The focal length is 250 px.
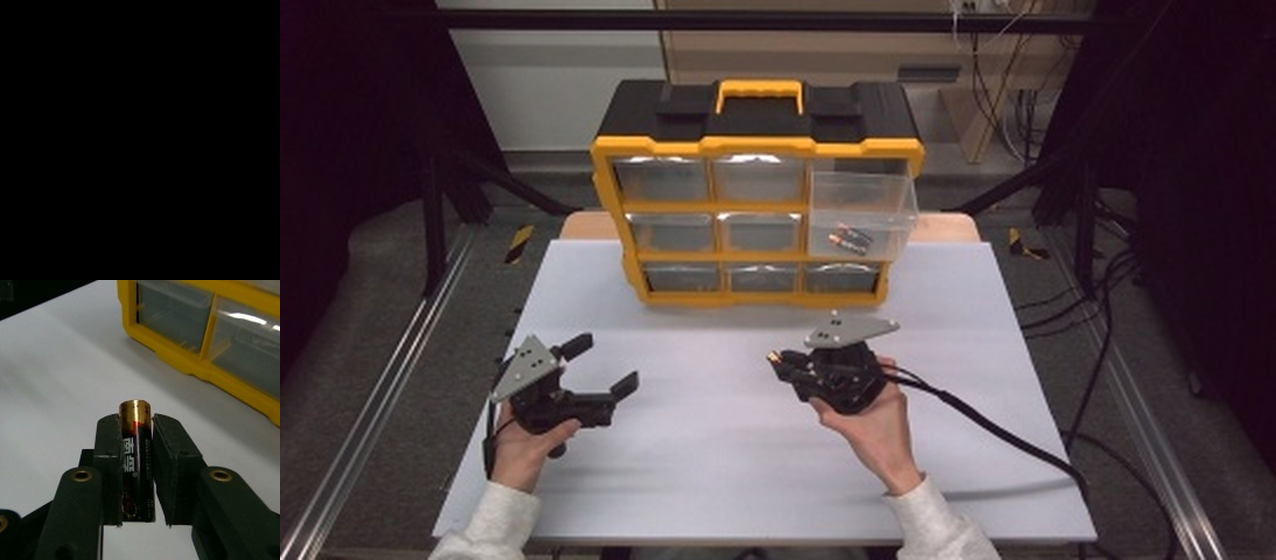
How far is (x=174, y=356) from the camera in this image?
1.099 ft

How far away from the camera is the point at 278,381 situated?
266 millimetres

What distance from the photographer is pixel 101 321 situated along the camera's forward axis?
0.426m

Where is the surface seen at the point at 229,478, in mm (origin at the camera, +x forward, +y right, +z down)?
(69, 23, 15)

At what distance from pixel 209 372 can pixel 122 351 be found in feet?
0.436

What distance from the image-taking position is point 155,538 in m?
0.213

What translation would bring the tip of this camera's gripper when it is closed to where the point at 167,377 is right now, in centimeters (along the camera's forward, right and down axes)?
(22.4, 3.7, -6.2)

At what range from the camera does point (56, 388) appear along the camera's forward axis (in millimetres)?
325

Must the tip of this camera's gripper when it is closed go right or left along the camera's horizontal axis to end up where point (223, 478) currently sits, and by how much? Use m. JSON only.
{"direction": "right", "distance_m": 0.024}

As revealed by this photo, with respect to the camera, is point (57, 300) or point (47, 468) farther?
point (57, 300)

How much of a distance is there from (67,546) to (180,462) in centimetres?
3.9

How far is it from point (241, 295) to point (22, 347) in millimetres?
315

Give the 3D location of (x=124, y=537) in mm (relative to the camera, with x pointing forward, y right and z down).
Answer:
(213, -14, 99)

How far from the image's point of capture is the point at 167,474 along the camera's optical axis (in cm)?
8.0

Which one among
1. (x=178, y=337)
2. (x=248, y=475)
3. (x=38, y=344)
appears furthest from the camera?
(x=38, y=344)

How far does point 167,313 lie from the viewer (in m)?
0.323

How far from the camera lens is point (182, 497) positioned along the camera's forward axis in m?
0.077

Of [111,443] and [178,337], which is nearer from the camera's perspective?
[111,443]

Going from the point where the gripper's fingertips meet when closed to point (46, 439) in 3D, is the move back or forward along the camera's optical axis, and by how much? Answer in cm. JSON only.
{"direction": "forward", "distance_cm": 16.2}

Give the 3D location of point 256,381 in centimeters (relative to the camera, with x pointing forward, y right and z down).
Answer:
(28.5, 12.4, -4.2)

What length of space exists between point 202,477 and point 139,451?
31 mm

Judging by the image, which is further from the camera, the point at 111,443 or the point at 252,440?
the point at 252,440

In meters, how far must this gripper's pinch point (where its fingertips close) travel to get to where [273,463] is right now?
0.199

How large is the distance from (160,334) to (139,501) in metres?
0.304

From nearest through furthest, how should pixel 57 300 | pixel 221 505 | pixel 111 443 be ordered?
pixel 221 505 < pixel 111 443 < pixel 57 300

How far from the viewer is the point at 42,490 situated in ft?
0.777
